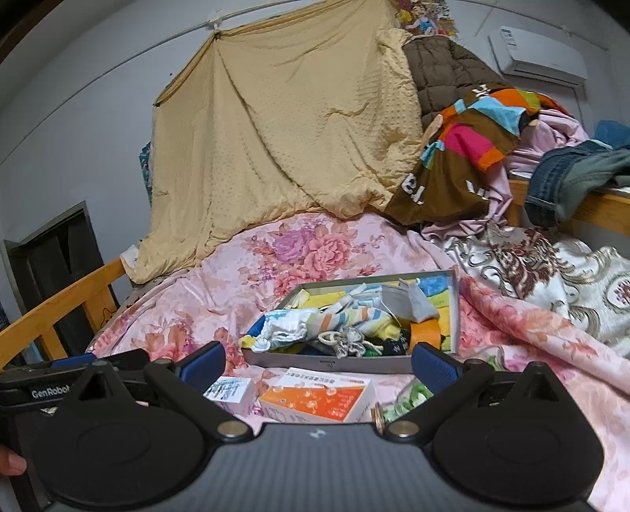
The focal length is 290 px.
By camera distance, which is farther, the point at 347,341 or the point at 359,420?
the point at 347,341

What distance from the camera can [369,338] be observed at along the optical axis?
0.433 meters

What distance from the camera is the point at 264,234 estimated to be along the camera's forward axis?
35.91 inches

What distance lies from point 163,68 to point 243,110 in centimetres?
63.1

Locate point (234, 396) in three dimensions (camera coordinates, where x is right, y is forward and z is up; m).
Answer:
(-0.115, 0.365, -0.168)

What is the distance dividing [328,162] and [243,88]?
0.553 metres

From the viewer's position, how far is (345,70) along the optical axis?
104.5 cm

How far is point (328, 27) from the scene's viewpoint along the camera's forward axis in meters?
1.052

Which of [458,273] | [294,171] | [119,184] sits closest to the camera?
[458,273]

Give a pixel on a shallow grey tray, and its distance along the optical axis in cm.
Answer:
(315, 363), 41.9 cm

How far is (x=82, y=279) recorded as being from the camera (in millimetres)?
600

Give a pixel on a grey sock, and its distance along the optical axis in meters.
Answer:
[414,301], 0.389 meters

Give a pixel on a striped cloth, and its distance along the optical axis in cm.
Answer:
(354, 317), 44.9 cm

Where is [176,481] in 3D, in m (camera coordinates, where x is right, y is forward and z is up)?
(-0.024, 0.036, -0.035)

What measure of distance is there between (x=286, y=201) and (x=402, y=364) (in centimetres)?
72.4

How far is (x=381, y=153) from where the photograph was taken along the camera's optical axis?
0.945 meters

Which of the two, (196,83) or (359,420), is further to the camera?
(196,83)

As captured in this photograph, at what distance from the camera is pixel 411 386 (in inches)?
11.70

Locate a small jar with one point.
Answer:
(402, 404)

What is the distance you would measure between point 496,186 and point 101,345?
2.985ft

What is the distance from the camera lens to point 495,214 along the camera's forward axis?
0.582 m
